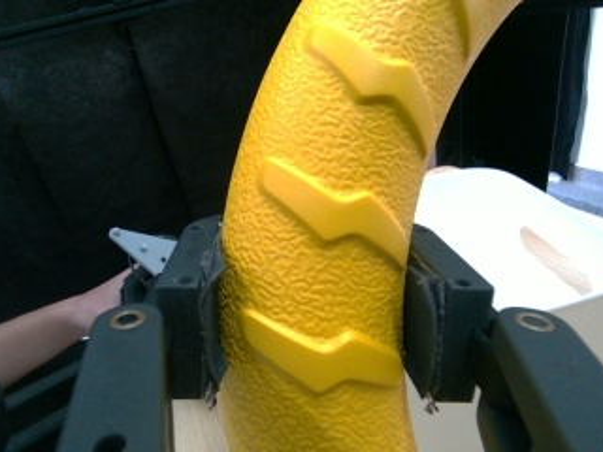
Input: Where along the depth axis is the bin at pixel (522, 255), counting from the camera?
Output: 0.362 meters
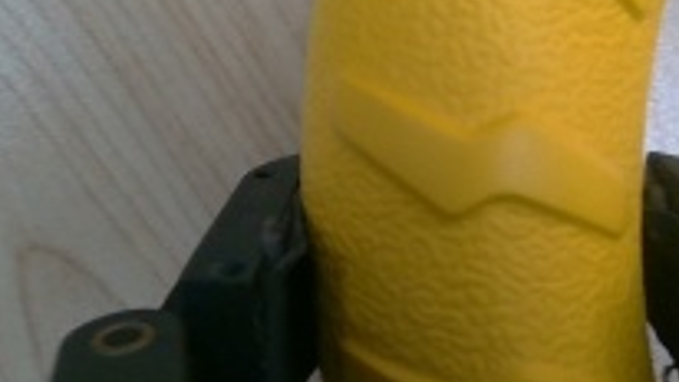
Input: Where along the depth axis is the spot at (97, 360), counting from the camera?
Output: 0.065 meters
